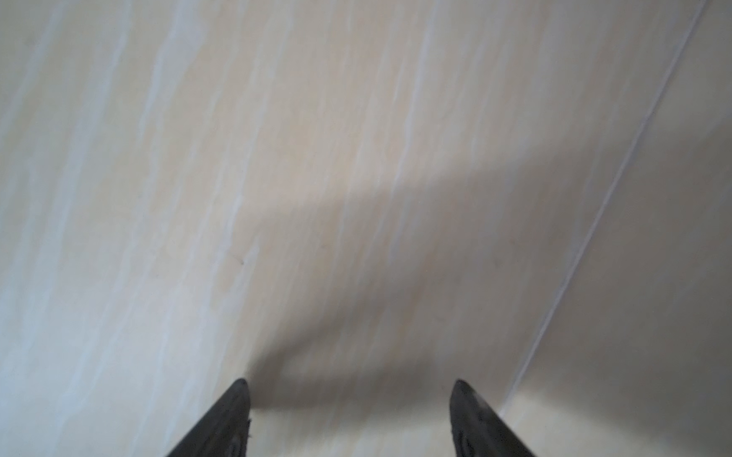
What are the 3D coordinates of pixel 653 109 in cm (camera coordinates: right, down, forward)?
(10.7, -4.2, 11.3)

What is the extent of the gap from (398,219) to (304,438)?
0.09 metres

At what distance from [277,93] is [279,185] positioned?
0.03 metres

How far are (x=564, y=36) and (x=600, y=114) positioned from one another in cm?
3.0

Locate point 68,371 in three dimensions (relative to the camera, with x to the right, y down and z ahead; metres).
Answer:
(-0.103, 0.046, 0.090)

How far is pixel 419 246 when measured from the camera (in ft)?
0.35

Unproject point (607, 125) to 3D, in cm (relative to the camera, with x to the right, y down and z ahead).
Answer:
(9.0, -3.6, 11.2)

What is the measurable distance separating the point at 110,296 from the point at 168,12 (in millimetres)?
86

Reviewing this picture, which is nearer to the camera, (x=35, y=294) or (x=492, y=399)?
(x=35, y=294)

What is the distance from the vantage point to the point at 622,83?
4.37 inches

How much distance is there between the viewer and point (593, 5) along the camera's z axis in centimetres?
10.5

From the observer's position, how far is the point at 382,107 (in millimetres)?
96

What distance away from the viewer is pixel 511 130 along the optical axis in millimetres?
106

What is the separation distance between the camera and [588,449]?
12.2 centimetres

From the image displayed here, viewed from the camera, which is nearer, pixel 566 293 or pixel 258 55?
pixel 258 55

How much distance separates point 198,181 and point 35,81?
53mm

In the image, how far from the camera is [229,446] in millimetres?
75

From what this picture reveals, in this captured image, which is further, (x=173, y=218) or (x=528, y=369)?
(x=528, y=369)

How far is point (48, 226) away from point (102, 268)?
20mm

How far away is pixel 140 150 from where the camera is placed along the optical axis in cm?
8.5

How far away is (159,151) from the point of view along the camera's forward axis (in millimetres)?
86
